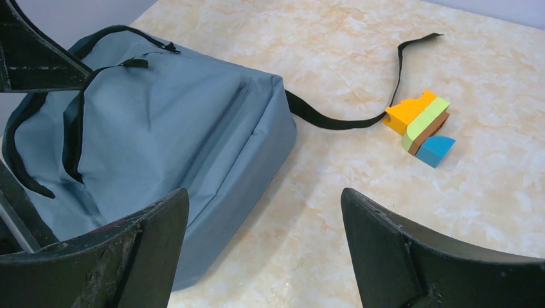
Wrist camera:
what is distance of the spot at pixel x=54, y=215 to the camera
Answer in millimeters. 366 mm.
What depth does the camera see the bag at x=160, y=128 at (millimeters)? 289 mm.
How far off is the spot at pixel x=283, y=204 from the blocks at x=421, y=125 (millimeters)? 212 mm.
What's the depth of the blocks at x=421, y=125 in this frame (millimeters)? 366 mm.
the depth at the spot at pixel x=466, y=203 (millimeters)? 342 mm.
